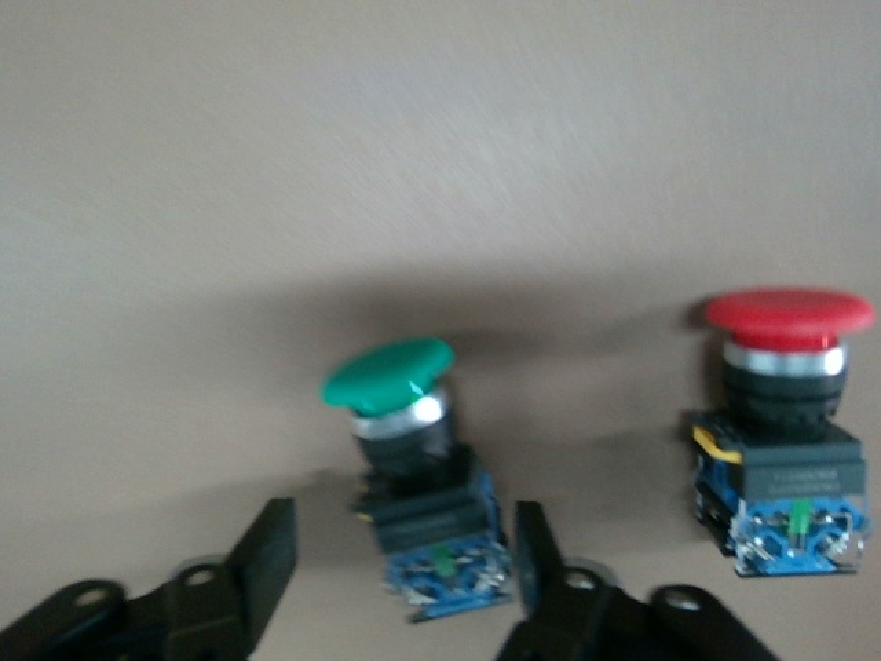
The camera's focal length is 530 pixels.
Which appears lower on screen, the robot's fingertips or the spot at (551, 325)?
the robot's fingertips
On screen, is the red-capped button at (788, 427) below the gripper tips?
no
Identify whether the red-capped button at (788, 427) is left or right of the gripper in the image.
right
